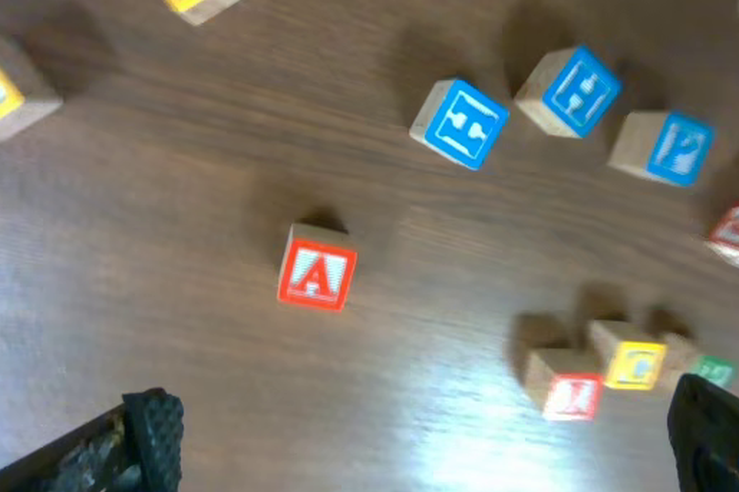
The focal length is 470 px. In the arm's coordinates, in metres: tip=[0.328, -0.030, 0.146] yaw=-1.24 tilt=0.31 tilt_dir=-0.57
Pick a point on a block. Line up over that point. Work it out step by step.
Block: at (317, 270)
Going straight down, the gripper lands at: (342, 253)
Gap right in the picture ≈ -0.011 m
Gap up in the picture ≈ -0.008 m
Picture right, in the arm's axes = (cos(yaw), sin(yaw)) = (cos(-1.24), sin(-1.24)) = (0.325, -0.946)
Picture up, in the arm's axes = (-sin(yaw), cos(yaw)) = (0.946, 0.325)
Move = gap right · picture right + gap up · picture up = -0.011 · (0.325, -0.946) + (-0.008) · (0.946, 0.325) = (-0.011, 0.008) m
Goal = tip + move = (0.328, -0.030) + (-0.011, 0.008) = (0.317, -0.022) m
Distance to move = √((-0.011)² + 0.008²) = 0.014 m
Lined up to begin with (within 0.02 m)? 0.014 < 0.02, so yes
